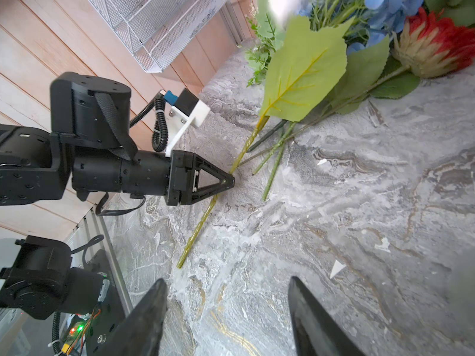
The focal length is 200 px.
**Current distance from fingertips to the red bloom seen at x=436, y=48?**
32.4 cm in a straight line.

